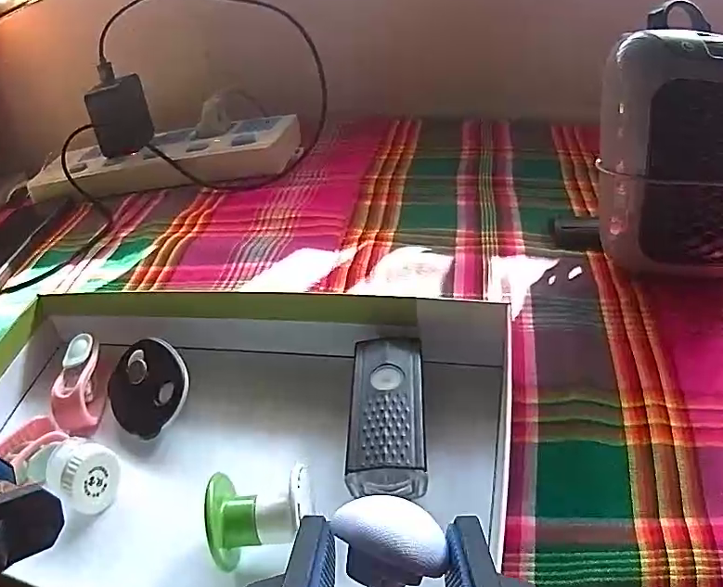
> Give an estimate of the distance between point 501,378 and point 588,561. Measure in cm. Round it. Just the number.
9
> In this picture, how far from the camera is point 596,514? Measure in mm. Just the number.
179
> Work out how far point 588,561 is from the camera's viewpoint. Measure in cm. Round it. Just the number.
16
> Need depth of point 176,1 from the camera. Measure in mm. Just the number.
479
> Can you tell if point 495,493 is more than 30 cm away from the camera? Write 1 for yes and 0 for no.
0
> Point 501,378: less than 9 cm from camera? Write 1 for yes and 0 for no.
0
